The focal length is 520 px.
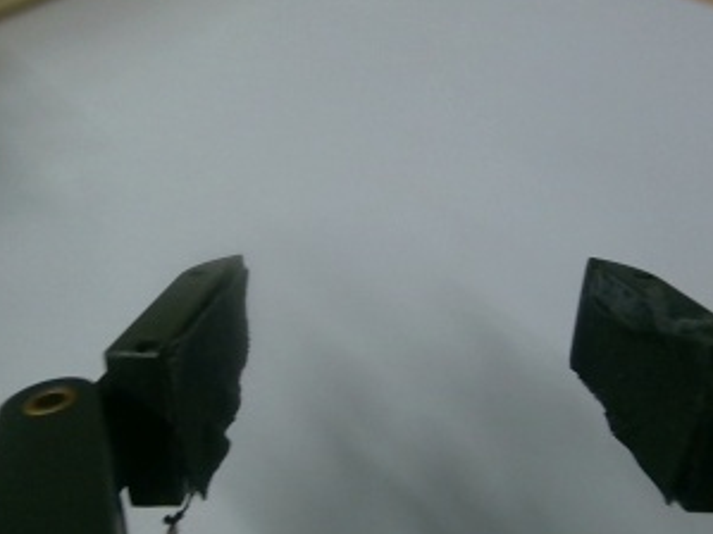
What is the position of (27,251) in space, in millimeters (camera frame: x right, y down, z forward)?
(-142, -7, 224)

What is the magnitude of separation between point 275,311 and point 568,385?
11.1cm

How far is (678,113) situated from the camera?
0.263m

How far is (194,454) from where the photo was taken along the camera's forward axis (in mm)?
74

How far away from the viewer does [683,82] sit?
27.7 cm

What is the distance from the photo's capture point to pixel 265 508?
161 millimetres

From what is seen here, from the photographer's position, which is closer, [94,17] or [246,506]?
[246,506]

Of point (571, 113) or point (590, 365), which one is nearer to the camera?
point (590, 365)

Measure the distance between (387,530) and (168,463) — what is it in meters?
0.107

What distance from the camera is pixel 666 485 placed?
0.074m

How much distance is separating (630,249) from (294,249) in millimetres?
140

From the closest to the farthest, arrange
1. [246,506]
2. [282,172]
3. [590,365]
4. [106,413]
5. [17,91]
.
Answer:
[106,413] → [590,365] → [246,506] → [282,172] → [17,91]

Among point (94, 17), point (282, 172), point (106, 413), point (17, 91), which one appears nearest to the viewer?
point (106, 413)

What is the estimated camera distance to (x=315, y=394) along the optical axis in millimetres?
182

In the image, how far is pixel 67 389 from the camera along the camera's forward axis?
0.224 feet

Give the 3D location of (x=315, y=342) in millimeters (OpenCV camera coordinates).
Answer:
(-15, 28, 194)

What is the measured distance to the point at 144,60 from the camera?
0.304 meters

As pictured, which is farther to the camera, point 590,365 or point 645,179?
point 645,179

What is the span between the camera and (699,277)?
20.5cm

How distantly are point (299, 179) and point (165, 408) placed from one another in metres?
0.184

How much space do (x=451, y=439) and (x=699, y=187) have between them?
167 millimetres

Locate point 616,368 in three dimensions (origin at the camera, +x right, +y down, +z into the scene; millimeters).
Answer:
(43, 17, 85)

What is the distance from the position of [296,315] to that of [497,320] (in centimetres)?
7.7
